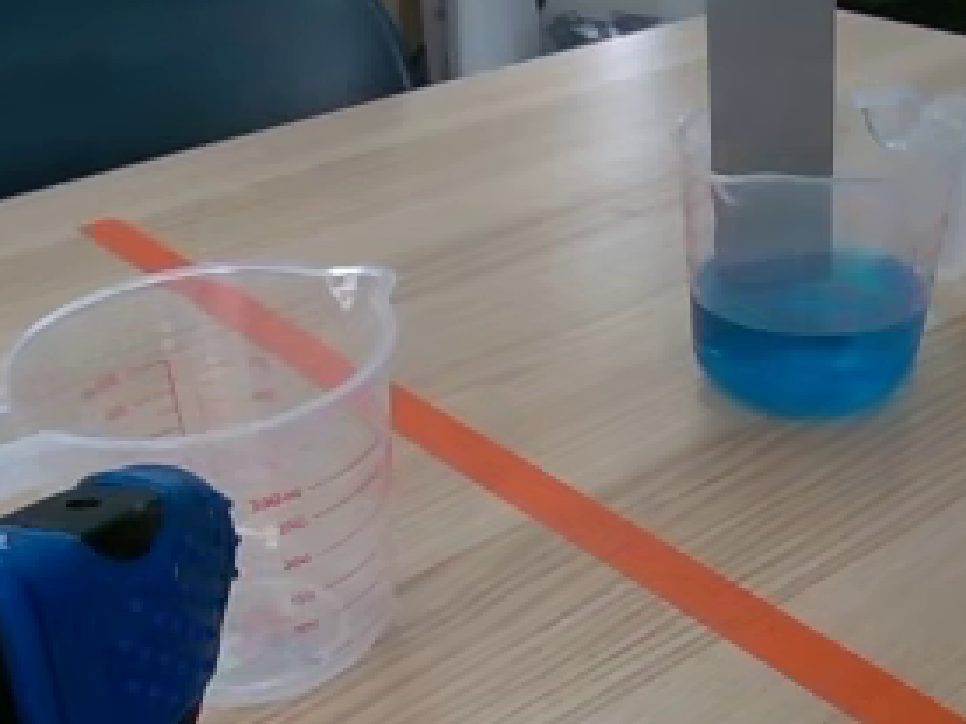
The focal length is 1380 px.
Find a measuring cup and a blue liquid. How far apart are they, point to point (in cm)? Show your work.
Measuring cup: at (229, 372), depth ≈ 36.1 cm
Blue liquid: at (817, 334), depth ≈ 43.6 cm
Difference across the image ≈ 17.0 cm
Depth difference = 43.6 - 36.1 = 7.5 cm
Distance = √(difference across the image² + depth difference²) = √(17.0² + 7.5²) = 18.6 cm
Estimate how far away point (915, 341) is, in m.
0.455
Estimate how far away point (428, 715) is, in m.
0.342
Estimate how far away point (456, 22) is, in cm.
225.7
